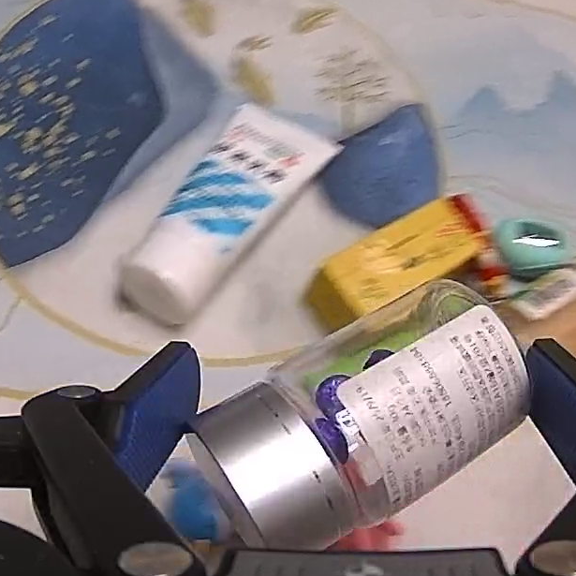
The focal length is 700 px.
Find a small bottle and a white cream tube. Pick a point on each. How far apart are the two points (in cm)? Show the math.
Small bottle: pixel (381, 410), depth ≈ 12.8 cm
White cream tube: pixel (262, 160), depth ≈ 31.9 cm
Difference across the image ≈ 7.3 cm
Depth difference = 31.9 - 12.8 = 19.1 cm
Total distance = √(difference across the image² + depth difference²) = √(7.3² + 19.1²) = 20.4 cm
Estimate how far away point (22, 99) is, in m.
0.320
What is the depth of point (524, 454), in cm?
29.1
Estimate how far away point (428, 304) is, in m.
0.145
